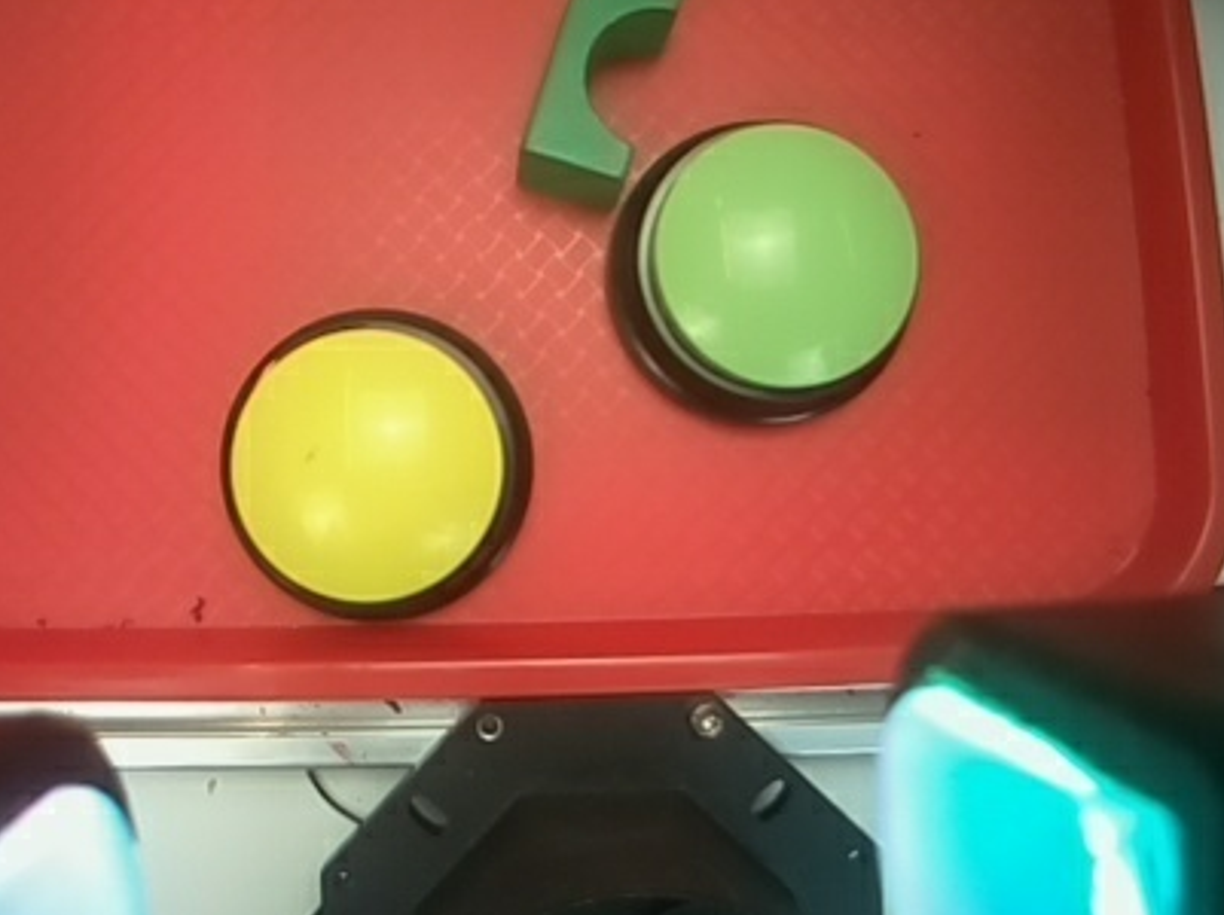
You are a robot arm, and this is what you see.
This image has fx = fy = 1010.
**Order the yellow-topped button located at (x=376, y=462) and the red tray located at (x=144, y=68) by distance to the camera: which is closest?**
Pretty sure it's the yellow-topped button.

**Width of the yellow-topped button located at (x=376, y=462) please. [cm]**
Looks like 8.0 centimeters.

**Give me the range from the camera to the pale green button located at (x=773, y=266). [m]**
0.267 meters from the camera.

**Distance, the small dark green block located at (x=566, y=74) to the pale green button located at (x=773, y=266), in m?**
Around 0.076 meters.

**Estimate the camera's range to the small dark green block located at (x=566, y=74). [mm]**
The small dark green block located at (x=566, y=74) sits about 272 millimeters away.

